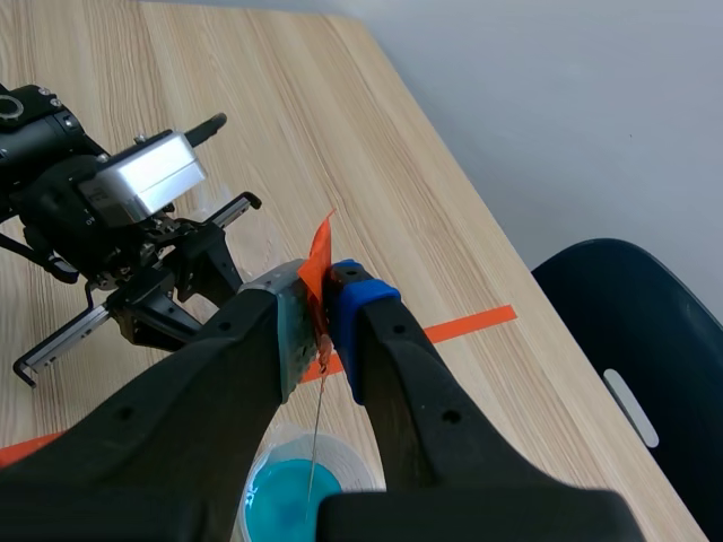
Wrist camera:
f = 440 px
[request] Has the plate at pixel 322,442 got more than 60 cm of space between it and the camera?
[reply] no
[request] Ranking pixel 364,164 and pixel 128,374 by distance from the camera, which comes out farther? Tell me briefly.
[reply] Pixel 364,164 sits farther back.
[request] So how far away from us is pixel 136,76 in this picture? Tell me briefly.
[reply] It's about 59.9 cm away.
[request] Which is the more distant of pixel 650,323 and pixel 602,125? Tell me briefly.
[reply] pixel 602,125
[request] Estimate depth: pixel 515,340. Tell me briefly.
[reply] About 53.5 cm.
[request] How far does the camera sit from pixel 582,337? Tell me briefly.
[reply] Close to 62.2 cm.
